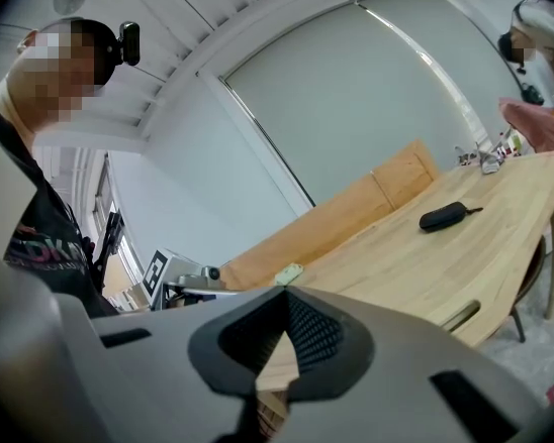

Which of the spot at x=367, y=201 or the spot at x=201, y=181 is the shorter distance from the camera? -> The spot at x=367, y=201
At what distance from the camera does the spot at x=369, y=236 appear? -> About 68.4 centimeters
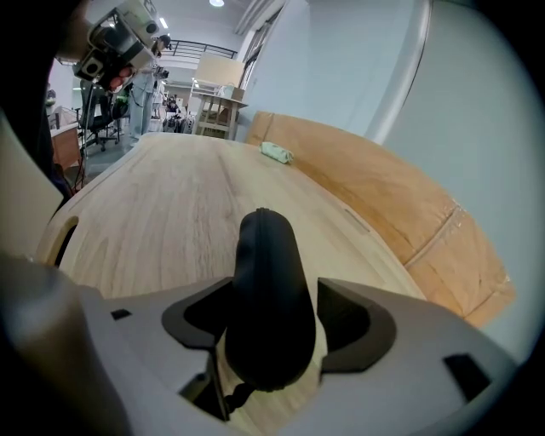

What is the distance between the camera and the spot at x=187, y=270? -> About 11.6 centimeters
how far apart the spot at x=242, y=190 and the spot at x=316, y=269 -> About 21.6 centimeters
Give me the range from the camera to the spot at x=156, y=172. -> About 21.6 centimeters
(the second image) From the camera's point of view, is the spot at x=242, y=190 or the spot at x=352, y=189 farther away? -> The spot at x=352, y=189
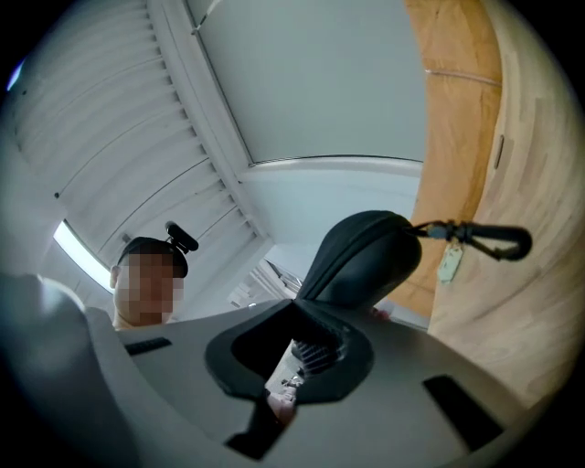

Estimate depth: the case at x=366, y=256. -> About 9.4 centimeters
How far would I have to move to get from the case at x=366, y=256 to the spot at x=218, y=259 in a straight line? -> About 203.9 centimeters
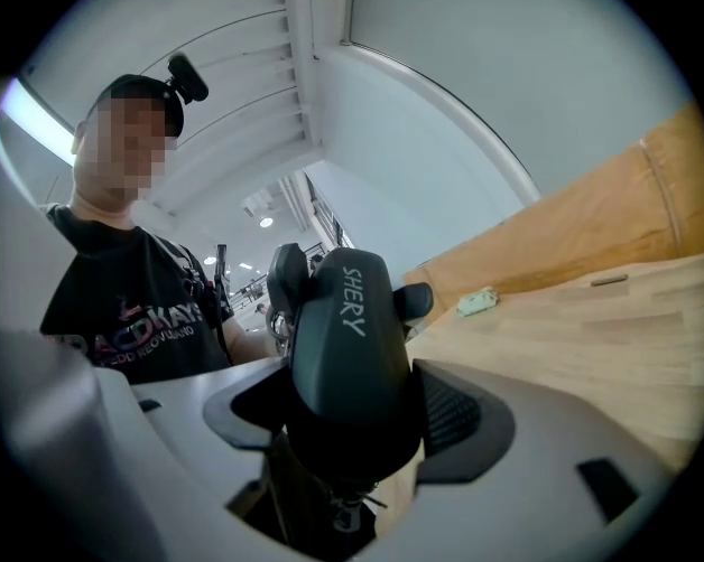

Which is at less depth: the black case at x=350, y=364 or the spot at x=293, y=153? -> The black case at x=350, y=364
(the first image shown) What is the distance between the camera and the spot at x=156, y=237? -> About 149.7 centimeters
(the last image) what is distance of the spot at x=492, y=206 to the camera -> About 51.7 centimeters
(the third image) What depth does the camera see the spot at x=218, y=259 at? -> About 176.7 centimeters
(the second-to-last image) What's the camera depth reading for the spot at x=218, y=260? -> About 177.3 centimeters
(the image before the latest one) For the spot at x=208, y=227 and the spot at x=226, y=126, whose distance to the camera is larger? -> The spot at x=208, y=227
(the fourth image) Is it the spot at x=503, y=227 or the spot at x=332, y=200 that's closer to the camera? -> The spot at x=503, y=227
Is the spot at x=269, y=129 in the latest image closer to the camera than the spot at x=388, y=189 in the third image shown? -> No
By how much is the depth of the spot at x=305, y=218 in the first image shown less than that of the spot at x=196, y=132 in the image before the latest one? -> 20.5 centimeters
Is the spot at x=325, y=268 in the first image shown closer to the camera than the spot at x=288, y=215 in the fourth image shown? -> Yes
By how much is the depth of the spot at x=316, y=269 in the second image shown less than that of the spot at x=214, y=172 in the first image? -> 92.7 centimeters
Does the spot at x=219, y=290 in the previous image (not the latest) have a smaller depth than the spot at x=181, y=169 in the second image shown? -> No
